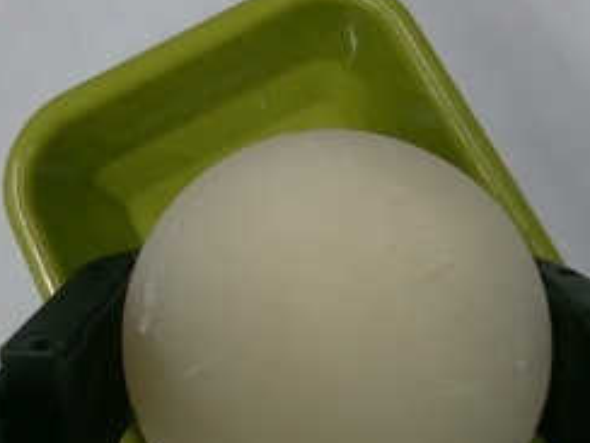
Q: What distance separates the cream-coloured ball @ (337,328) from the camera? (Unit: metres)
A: Approximately 0.066 meters.
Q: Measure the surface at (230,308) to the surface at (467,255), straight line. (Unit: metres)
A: ~0.032 meters
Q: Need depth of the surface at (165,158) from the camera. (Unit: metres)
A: It's about 0.127 meters away.
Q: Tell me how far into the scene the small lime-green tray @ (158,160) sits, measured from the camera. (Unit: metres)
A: Estimated at 0.127 meters.
